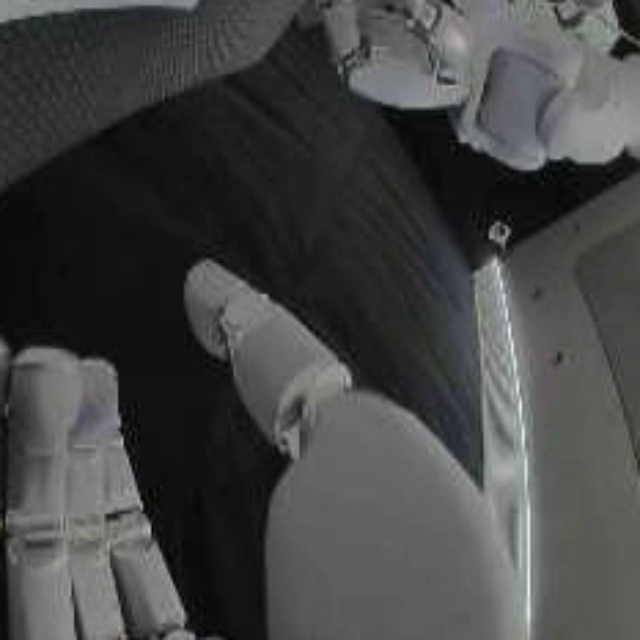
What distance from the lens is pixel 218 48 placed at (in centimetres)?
49.7

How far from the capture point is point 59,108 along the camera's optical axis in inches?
9.62

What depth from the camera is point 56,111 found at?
0.798ft

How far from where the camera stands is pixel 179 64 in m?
0.42

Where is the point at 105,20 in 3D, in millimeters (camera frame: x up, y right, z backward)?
(194, -140, -226)

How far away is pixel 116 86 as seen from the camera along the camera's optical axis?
314mm

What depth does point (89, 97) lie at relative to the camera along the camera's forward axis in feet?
0.92

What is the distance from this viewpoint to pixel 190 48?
0.41 m

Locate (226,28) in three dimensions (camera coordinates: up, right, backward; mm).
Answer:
(326, -101, -463)

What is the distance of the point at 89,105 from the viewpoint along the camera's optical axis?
0.29 meters

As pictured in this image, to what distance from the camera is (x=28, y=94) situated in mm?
197
